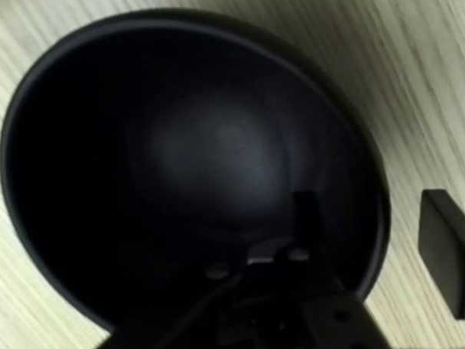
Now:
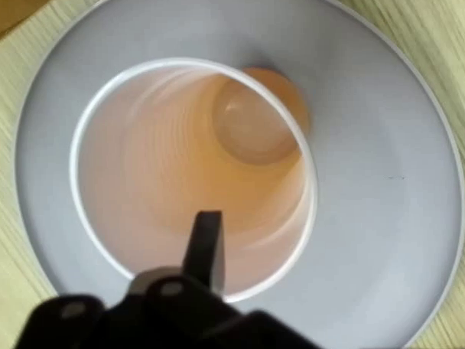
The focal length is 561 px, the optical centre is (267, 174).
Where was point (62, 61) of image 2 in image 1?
out of view
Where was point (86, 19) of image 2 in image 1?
out of view
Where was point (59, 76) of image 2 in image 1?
out of view
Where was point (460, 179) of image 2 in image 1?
out of view
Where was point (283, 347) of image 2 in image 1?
on the gripper
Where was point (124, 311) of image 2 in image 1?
on the gripper
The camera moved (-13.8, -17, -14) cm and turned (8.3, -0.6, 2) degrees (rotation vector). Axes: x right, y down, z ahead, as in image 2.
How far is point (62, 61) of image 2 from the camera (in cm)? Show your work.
Match in image 1: out of view, so can't triangulate
Depth ≈ 32.2 cm
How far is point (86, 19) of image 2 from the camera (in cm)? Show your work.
Match in image 1: out of view, so can't triangulate
Depth ≈ 31.0 cm
